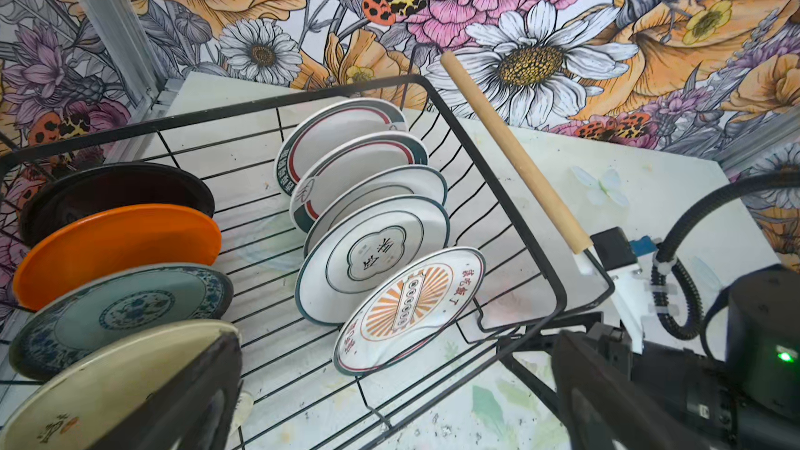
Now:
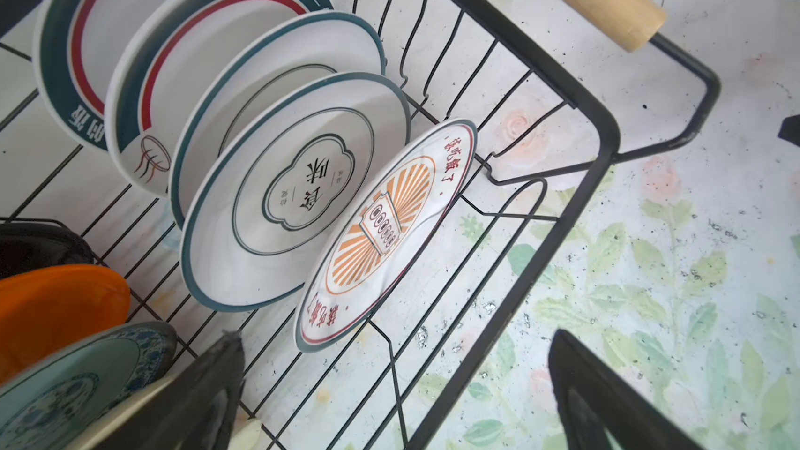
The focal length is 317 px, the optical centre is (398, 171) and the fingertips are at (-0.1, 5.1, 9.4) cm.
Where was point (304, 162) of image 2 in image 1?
[383, 235]
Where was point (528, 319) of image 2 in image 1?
out of view
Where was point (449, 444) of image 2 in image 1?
out of view
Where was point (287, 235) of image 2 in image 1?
[346, 280]
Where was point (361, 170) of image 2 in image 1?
[404, 261]
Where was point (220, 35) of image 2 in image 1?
[372, 155]
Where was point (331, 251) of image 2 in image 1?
[372, 299]
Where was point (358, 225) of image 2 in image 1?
[394, 290]
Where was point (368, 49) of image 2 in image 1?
[439, 195]
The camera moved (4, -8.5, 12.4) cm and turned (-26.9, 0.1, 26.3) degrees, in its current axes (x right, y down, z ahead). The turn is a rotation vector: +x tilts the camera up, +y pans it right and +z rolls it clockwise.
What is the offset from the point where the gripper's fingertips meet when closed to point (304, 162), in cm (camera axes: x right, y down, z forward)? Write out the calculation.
Same point in image 1: (383, 235)
Lens distortion: small
Corrected for the turn = (383, 235) rotated by (26.9, -0.1, -26.3) degrees = (378, 89)
Shift in x = 378 - 304 = 74 px
Pixels from centre = 378 - 398 = -20 px
Depth = (focal length × move right - pixels from centre × move ahead) / shift = (317 × 4 - (-20) × 12.4) / 74 = (1268 - (-248)) / 74 = 1516 / 74 = 20.5 cm
Right of the camera = (x - centre x) × depth / focal length = (304 - 398) × 20.5 / 317 = -6.1 cm
Down from the camera = (y - centre y) × depth / focal length = (162 - 171) × 20.5 / 317 = -0.6 cm
From the fingertips = (right, down, depth) - fingertips = (-6.1, -0.6, 20.5) - (-0.1, 5.1, 9.4) = (-6.0, -5.7, 11.1) cm
Would closing now pinch that exact spot? no
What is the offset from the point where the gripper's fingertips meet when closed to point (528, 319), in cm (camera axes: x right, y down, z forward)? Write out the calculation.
Same point in image 1: out of view, so can't triangulate
Depth by eye ≈ 30.2 cm
Right of the camera ≈ 12.5 cm
Down from the camera ≈ 13.2 cm
From the fingertips = (right, down, depth) - fingertips = (12.5, 13.2, 30.2) - (-0.1, 5.1, 9.4) = (12.6, 8.1, 20.8) cm
Would closing now pinch that exact spot? no
